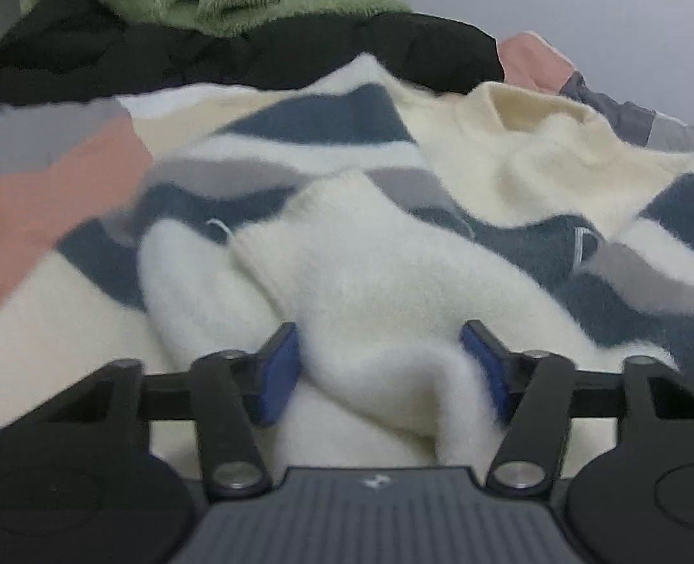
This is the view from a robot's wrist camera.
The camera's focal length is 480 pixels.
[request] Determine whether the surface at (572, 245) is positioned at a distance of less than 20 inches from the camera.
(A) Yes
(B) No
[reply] A
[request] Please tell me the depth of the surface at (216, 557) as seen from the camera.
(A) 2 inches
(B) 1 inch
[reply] A
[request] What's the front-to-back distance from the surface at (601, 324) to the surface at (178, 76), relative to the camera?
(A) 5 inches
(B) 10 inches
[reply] B
